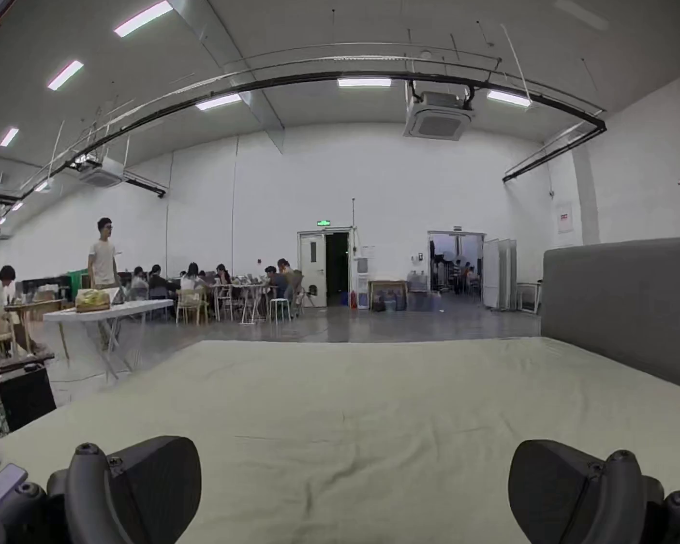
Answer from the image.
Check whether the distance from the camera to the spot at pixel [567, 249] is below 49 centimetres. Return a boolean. False
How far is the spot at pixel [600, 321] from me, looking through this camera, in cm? Approximately 83.1 centimetres.
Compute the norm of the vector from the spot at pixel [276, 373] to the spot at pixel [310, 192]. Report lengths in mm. Approximately 7114 millimetres.
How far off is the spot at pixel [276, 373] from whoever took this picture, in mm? Approximately 913 millimetres.
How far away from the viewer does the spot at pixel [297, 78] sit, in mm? Approximately 3324 millimetres.
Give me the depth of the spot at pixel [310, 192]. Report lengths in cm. Approximately 751.1 centimetres.
